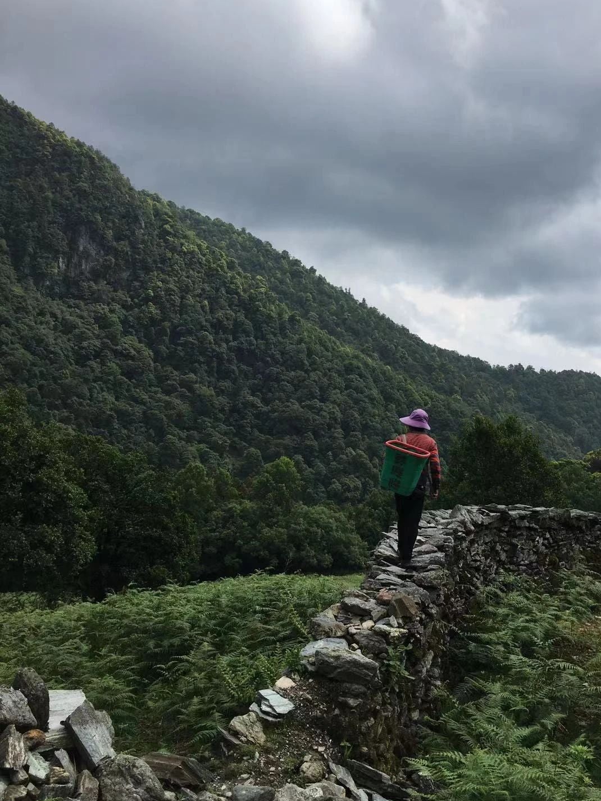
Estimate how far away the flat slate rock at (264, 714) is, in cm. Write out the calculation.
Endpoints: (250, 705), (279, 722)
Actual size ~ 26.2 cm
Size in pixels = sqrt((279 - 250)**2 + (722 - 705)**2) = 34 px
Focal length ~ 670 px
Depth = focal length * actual size / size in pixels = 670 * 26.2 / 34 = 516.3 cm
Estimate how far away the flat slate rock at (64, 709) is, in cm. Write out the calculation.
Endpoints: (57, 689), (57, 730)
Actual size ~ 29.2 cm
Size in pixels = 730 - 689 = 41 px
Depth = focal length * actual size / size in pixels = 670 * 29.2 / 41 = 477.2 cm
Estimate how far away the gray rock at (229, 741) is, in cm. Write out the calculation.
Endpoints: (220, 727), (235, 753)
Actual size ~ 21.7 cm
Size in pixels = sqrt((235 - 220)**2 + (753 - 727)**2) = 30 px
Depth = focal length * actual size / size in pixels = 670 * 21.7 / 30 = 484.6 cm
